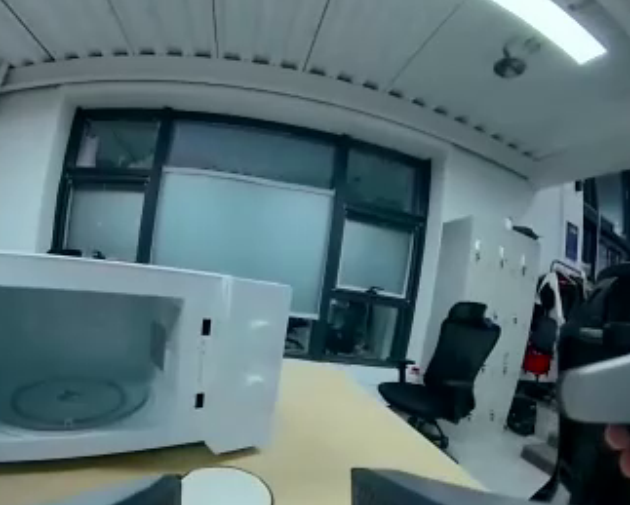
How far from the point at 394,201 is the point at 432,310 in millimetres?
1178

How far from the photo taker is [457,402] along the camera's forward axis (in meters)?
1.587

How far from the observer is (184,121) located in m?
2.687

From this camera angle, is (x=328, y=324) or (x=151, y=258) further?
(x=328, y=324)

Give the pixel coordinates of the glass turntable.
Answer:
[78,404]

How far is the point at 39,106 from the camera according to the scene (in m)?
2.004

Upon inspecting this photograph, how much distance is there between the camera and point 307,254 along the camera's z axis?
283.9 cm

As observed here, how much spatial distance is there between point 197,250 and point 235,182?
72.6 centimetres

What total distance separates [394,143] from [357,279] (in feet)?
4.618

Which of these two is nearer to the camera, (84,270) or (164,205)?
(84,270)

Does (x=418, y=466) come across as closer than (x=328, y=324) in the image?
Yes

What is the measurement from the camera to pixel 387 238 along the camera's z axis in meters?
3.077

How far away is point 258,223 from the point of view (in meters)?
2.748

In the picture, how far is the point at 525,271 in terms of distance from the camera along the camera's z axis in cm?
255.2

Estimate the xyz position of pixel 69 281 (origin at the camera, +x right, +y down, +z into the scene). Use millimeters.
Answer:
(-250, 16, 241)

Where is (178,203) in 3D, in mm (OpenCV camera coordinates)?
(-1215, -492, 2563)

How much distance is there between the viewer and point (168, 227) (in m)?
2.508

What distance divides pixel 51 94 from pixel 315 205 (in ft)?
8.900
